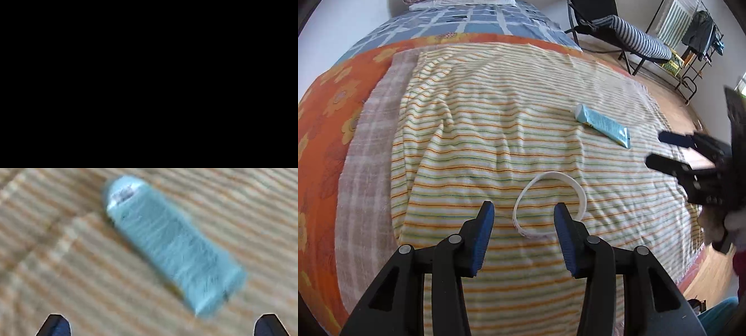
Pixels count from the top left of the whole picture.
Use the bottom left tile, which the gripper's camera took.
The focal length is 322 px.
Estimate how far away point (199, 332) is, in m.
0.166
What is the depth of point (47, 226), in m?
0.204
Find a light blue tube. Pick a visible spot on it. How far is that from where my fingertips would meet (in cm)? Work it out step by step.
Where the fingertips would meet: at (165, 323), depth ≈ 12.9 cm
Light blue tube: at (175, 243), depth ≈ 18.6 cm
Ahead = object depth - fingertip depth = 18.6 - 12.9 = 5.7 cm
Right of the fingertips ≈ 0.6 cm
Down from the fingertips ≈ -3.1 cm
Distance = sqrt(ahead^2 + right^2 + down^2) = sqrt(5.7^2 + 0.6^2 + (-3.1)^2) = 6.5 cm
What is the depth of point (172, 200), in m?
0.215
